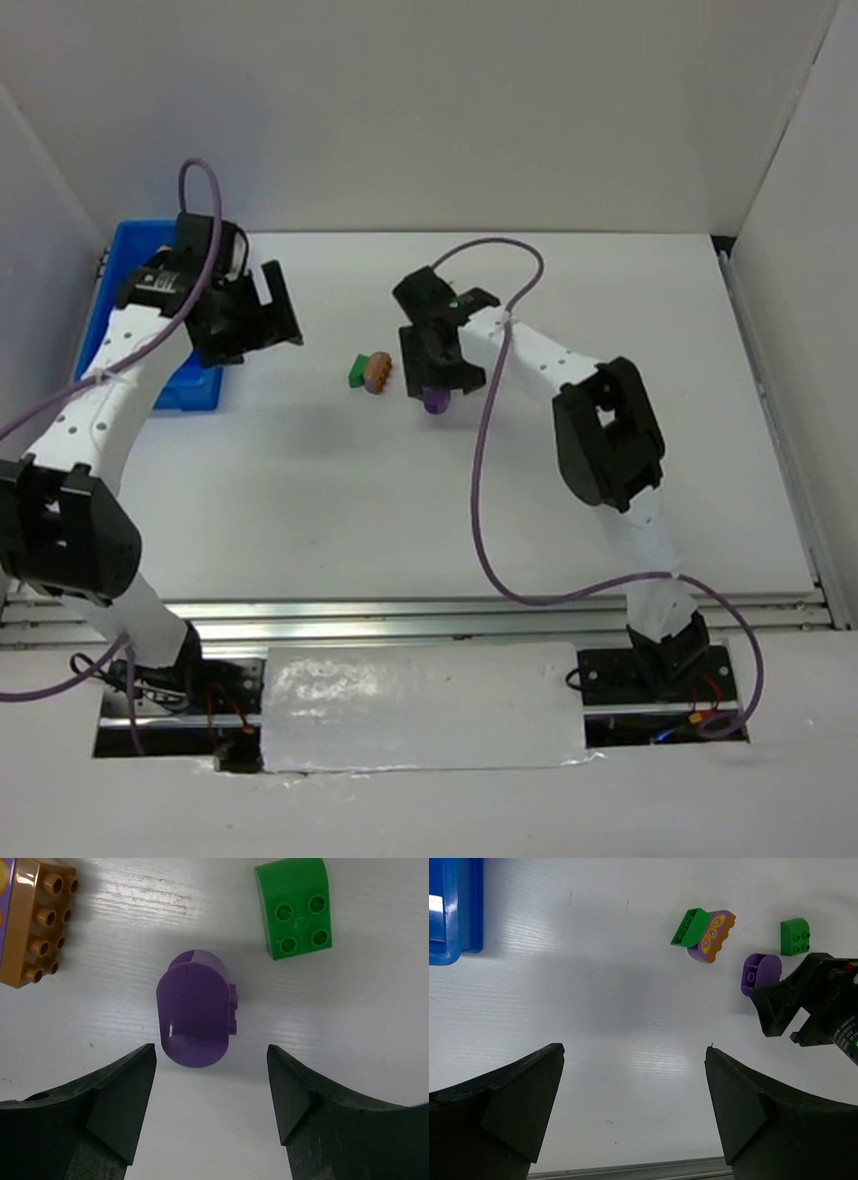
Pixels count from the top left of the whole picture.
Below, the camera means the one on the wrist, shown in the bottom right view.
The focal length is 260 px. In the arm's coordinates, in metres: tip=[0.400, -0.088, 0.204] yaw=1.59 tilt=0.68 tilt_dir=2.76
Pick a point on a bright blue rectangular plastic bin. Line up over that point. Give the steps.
Bright blue rectangular plastic bin: at (456, 912)
Spot straight below the gripper: (593, 996)
Gap right in the picture ≈ -0.107 m
Gap up in the picture ≈ 0.083 m
Picture right, in the arm's axes = (cos(yaw), sin(yaw)) = (cos(1.59), sin(1.59)) = (-0.019, 1.000)
Picture up, in the arm's axes = (-sin(yaw), cos(yaw)) = (-1.000, -0.019)
Move = gap right × picture right + gap up × picture up = -0.107 × (-0.019, 1.000) + 0.083 × (-1.000, -0.019) = (-0.081, -0.109) m
New position = tip + move = (0.400, -0.088) + (-0.081, -0.109) = (0.319, -0.197) m
Length of the move = √((-0.081)² + (-0.109)²) = 0.136 m
Lined up before the move (within 0.02 m)? 0.136 ≥ 0.02, so no
